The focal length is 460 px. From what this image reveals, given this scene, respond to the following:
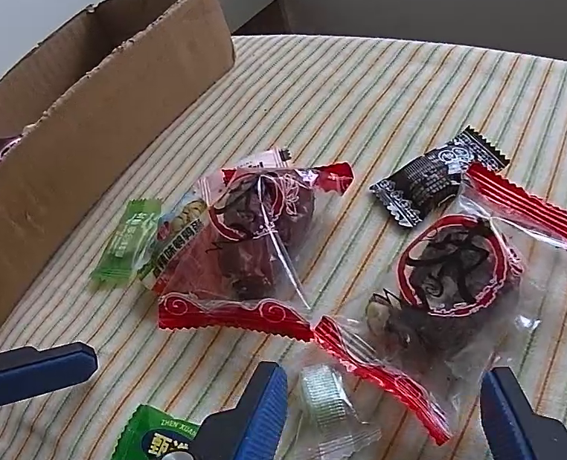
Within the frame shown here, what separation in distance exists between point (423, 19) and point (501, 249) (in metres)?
0.635

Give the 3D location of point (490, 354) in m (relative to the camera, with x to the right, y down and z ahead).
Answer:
(0.061, 0.037, 0.123)

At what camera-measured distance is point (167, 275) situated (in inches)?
6.83

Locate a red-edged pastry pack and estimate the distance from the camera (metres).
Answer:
(452, 280), 0.119 metres

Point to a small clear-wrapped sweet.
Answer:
(330, 406)

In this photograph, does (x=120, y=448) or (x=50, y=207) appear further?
(x=50, y=207)

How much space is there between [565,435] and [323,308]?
3.73 inches

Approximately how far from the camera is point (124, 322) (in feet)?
0.597

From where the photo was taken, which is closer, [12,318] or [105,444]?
[105,444]

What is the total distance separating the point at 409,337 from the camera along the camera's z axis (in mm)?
122

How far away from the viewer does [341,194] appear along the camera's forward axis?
0.578 feet

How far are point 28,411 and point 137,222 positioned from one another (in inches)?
3.99

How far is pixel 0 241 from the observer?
0.189 m

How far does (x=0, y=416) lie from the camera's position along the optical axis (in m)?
0.170

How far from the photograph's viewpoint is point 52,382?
0.148 meters

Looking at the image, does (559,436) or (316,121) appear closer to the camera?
(559,436)

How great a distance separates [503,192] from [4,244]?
0.708ft

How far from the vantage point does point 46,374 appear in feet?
0.476

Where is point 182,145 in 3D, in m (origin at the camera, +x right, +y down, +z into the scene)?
(-0.057, -0.047, 0.249)
